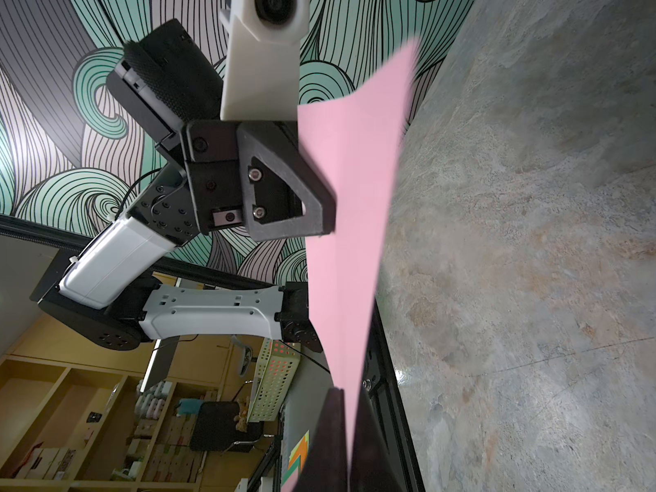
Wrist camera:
### Give me the depth of the spot at pixel column 527, row 190.
256 millimetres.

### What's the range from the camera to the spot at pixel column 326, row 48?
526 millimetres.

### Let me check the distance from the spot at pixel column 263, row 117 to the spot at pixel column 600, row 70.
278 millimetres.

### Where along the depth axis is the spot at pixel column 263, row 117, counting from the camera?
184 millimetres.

